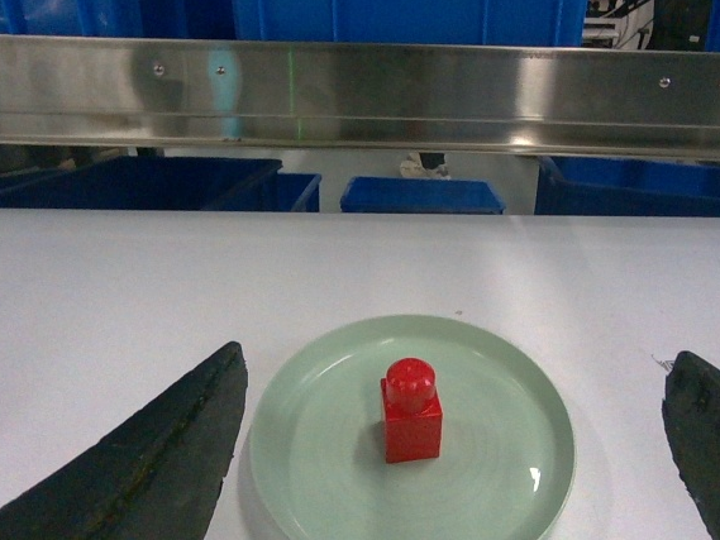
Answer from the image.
[INFO] end effector tip to the green plate distance: 8.2 inches.
[INFO] hand lateral shift for the red block: 0.3 inches left.
[INFO] Wrist-cam up/down from the gripper axis toward the red block: Down.
[INFO] gripper approach offset of the red block: 4.5 inches.
